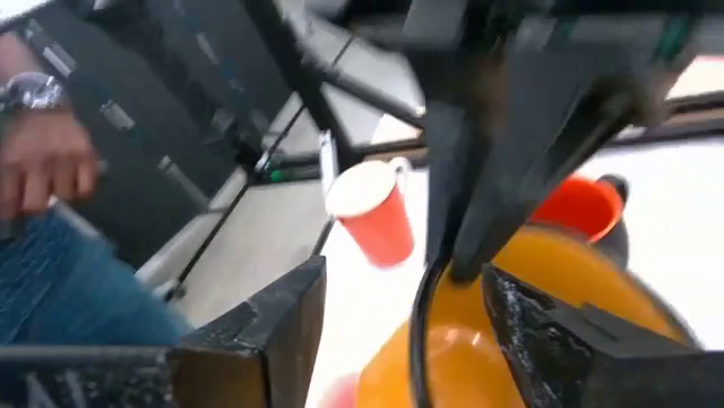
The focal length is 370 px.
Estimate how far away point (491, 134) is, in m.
0.124
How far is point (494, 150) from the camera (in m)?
0.114
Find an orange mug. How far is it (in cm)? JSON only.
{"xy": [365, 194], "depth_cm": 44.8}
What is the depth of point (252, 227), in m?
2.312
